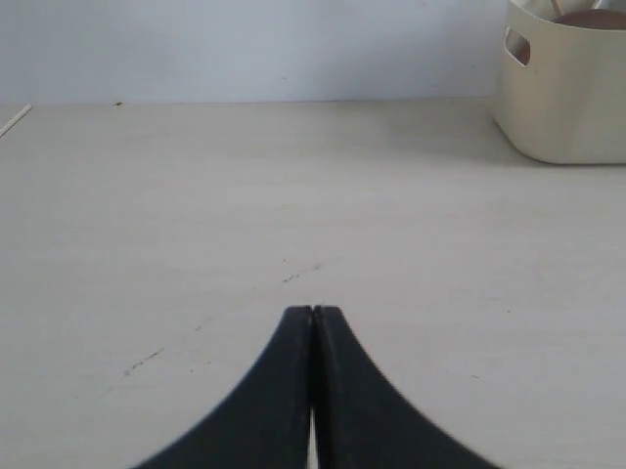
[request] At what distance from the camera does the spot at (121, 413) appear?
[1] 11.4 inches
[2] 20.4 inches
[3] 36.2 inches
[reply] 1
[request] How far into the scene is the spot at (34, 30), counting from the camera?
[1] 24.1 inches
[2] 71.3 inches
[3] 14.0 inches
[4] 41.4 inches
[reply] 1
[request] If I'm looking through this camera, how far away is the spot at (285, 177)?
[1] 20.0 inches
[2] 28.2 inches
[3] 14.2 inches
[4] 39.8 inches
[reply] 1
